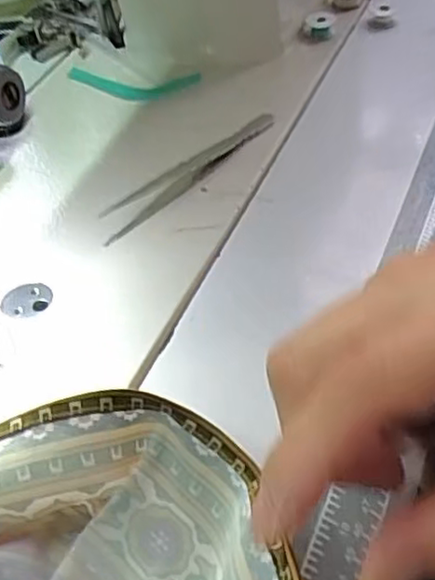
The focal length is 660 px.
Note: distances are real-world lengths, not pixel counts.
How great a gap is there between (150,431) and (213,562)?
52 mm

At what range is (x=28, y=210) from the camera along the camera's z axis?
364 millimetres

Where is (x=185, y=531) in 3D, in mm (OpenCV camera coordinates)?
(-11, 82, 218)

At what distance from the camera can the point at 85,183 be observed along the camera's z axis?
374 mm

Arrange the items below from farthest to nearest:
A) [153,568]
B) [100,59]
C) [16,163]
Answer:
[100,59] → [16,163] → [153,568]

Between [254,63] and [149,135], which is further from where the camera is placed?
[254,63]

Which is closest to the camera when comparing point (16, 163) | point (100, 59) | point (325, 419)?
point (325, 419)

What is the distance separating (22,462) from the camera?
0.720 ft

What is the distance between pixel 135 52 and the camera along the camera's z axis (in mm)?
456

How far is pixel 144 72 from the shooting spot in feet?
1.482

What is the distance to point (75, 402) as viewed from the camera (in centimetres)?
22.7

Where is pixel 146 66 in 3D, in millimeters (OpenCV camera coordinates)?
(-46, -144, 452)

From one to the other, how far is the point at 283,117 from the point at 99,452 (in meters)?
0.245

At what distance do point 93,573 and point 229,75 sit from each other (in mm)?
319

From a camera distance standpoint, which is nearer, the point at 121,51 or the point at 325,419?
the point at 325,419

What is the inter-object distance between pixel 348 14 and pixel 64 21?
0.205 m

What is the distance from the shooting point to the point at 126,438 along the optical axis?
23.0 centimetres

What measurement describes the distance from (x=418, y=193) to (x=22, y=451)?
23.2 cm

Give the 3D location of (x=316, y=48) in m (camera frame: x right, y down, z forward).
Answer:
(0.064, -0.155, 0.446)

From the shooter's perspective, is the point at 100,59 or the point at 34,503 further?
the point at 100,59

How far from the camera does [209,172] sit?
14.20 inches

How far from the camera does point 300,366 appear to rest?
168 mm

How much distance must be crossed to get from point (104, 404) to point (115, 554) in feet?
0.170
